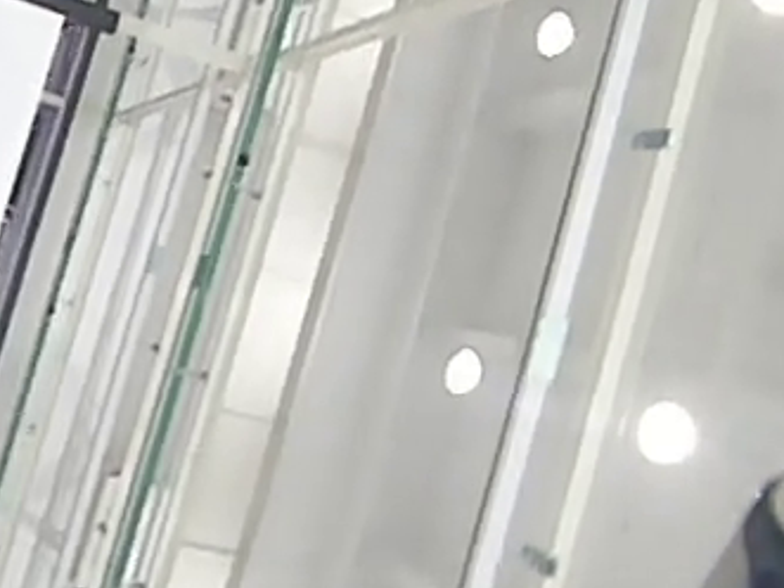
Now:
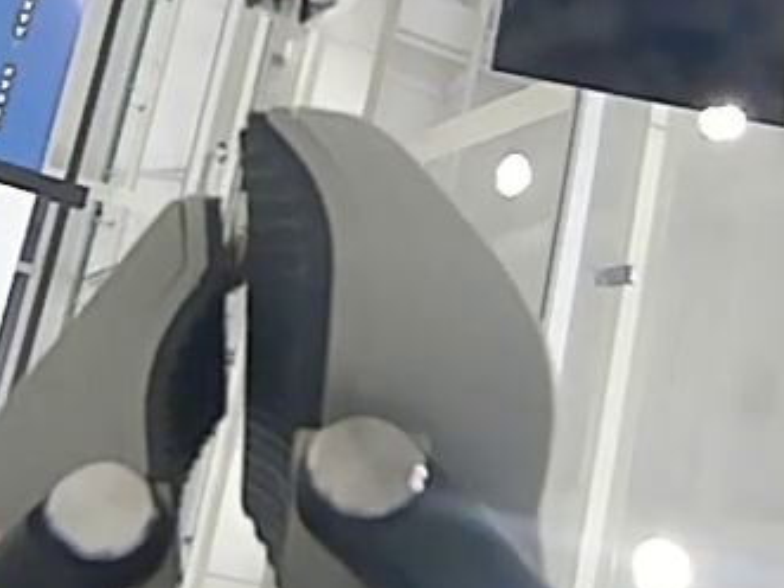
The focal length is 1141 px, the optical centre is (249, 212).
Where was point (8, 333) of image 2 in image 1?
[32, 161]
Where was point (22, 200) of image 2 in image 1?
[51, 22]
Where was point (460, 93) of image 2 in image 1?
out of view
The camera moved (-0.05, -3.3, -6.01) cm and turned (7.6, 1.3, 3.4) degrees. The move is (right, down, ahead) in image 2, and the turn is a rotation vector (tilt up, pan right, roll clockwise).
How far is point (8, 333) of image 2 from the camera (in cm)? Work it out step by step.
In image 1: (32, 161)
Lens distortion: small
With the camera's turn undone = (32, 161) rotated by (-7.6, -1.3, -3.4) degrees = (6, 327)
Shift in y = 327 - 333 = -6 px, too small to triangulate
Estimated depth ≈ 311.7 cm
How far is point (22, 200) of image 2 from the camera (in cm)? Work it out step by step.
In image 1: (51, 22)
Lens distortion: small
With the camera's turn undone = (51, 22) rotated by (-7.6, -1.3, -3.4) degrees = (20, 187)
Shift in y = 187 - 200 = -13 px
Pixels from centre = 187 - 212 = -25 px
Depth = (focal length * move down - pixels from centre * move ahead) / shift = (1141 * (-3.3) - (-25) * (-6.01)) / (-13) = (-3765.3 - 150.25) / (-13) = -3915.55 / (-13) = 301.2 cm
